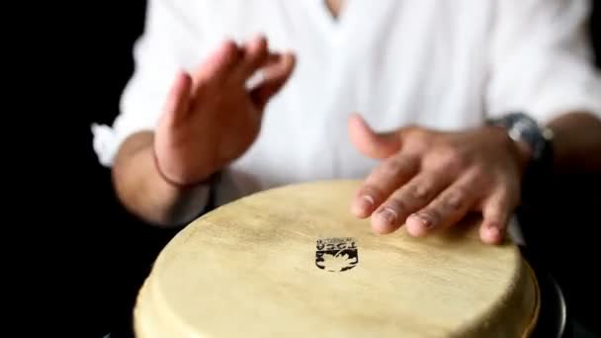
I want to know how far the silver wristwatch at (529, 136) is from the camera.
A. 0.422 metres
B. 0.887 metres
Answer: B
